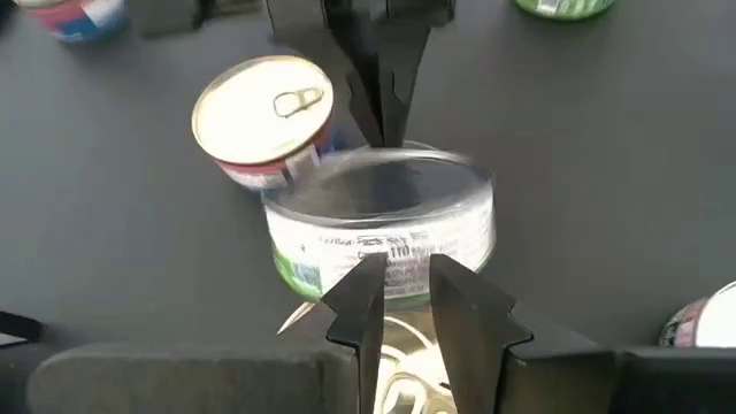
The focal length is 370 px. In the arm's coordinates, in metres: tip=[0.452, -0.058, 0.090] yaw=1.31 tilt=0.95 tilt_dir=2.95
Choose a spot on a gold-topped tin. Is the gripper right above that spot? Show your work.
Gold-topped tin: pixel (265, 115)
Going straight down, the gripper lands at: (405, 276)
Gap right in the image ≈ -0.077 m
Gap up in the image ≈ 0.125 m
Image right, in the arm's axes = (cos(yaw), sin(yaw)) = (cos(1.31), sin(1.31)) = (0.258, 0.966)
Image up, in the arm's axes = (-sin(yaw), cos(yaw)) = (-0.966, 0.258)
Move = gap right × image right + gap up × image up = -0.077 × (0.258, 0.966) + 0.125 × (-0.966, 0.258) = (-0.141, -0.042) m
Goal = tip + move = (0.452, -0.058) + (-0.141, -0.042) = (0.311, -0.100) m
Distance to move = √((-0.141)² + (-0.042)²) = 0.147 m
Lined up (within 0.02 m)? 0.147 ≥ 0.02, so no
